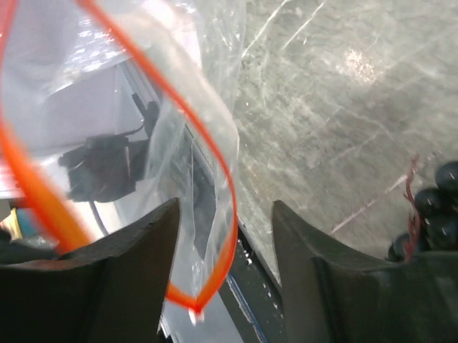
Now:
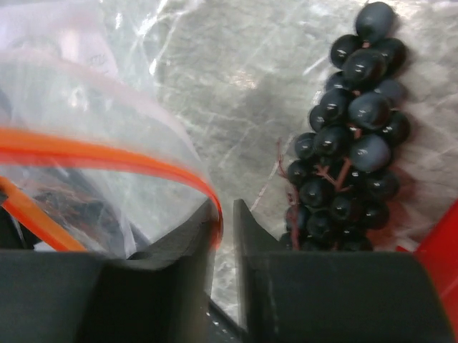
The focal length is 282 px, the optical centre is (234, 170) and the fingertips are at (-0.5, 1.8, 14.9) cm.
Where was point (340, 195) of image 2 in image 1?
out of view
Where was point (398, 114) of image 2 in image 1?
out of view
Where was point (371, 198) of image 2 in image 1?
out of view
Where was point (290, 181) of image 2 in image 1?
[415, 205]
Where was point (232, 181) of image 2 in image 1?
[338, 182]
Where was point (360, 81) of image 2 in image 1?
out of view
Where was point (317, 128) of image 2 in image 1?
out of view
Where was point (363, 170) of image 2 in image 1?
out of view
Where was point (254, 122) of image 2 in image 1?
[388, 128]
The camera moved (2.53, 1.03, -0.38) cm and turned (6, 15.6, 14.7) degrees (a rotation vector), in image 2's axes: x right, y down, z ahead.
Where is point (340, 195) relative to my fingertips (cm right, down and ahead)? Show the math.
Same point in image 1: out of view, so can't triangulate
Depth by eye ≈ 15.6 cm
Right of the camera = (x - centre x) · depth / focal length = (340 - 234) · 15.6 / 282 = 5.9 cm
Down from the camera = (y - centre y) · depth / focal length = (195 - 170) · 15.6 / 282 = 1.4 cm
From the fingertips = (right, down, depth) - fingertips = (5.9, 1.4, 15.6) - (-0.5, 1.8, 14.9) = (6.4, -0.4, 0.7) cm
Would closing now pinch that exact spot? no
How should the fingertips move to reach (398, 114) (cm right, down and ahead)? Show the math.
Same point in image 1: out of view, so can't triangulate
Depth by eye ≈ 13.5 cm
Right of the camera ≈ 8.0 cm
Down from the camera ≈ -2.7 cm
From the fingertips = (right, down, depth) - fingertips = (8.0, -2.7, 13.5) - (-0.5, 1.8, 14.9) = (8.5, -4.5, -1.4) cm
Would closing now pinch that exact spot? no
